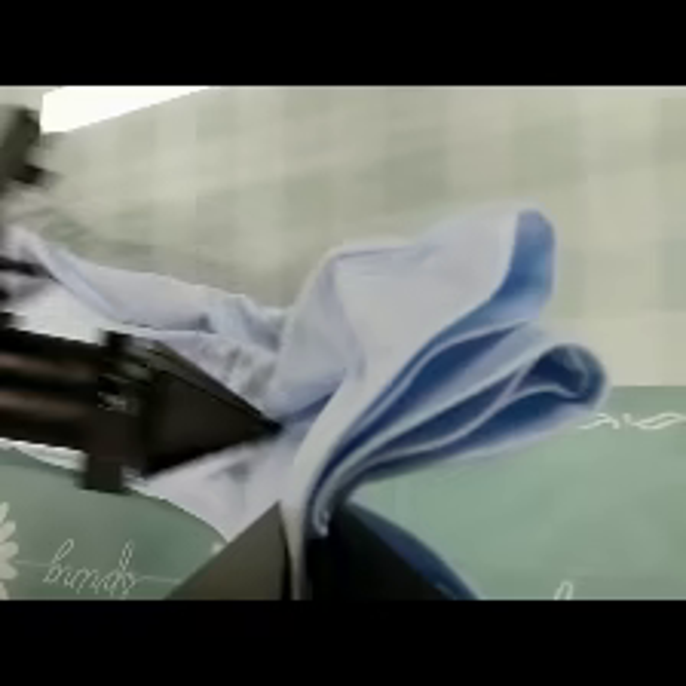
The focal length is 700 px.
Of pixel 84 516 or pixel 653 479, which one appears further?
pixel 84 516

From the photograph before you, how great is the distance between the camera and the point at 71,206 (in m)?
0.603

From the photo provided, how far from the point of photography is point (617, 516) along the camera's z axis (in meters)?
0.380

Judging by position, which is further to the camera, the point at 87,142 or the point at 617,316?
the point at 87,142

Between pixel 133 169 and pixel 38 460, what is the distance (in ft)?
0.844

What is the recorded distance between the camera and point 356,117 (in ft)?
1.575

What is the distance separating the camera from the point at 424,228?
45.1 centimetres

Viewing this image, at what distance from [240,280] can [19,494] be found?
0.274 meters

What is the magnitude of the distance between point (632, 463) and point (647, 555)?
0.048m

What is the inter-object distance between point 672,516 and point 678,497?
0.010 meters

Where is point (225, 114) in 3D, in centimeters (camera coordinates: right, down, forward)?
(-5.5, -20.3, 53.4)

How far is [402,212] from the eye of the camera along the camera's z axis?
1.504ft

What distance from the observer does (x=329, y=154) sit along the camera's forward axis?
0.489m

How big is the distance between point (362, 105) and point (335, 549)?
39.3 cm

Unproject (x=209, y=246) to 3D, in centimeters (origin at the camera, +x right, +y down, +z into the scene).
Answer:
(-6.7, -10.2, 53.1)

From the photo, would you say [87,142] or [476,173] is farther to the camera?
[87,142]

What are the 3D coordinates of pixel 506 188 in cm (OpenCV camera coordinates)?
(12.7, -11.7, 42.7)

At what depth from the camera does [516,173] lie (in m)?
0.425

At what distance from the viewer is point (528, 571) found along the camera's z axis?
0.398 metres

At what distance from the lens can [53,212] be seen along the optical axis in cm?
61.2

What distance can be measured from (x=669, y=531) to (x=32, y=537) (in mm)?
474
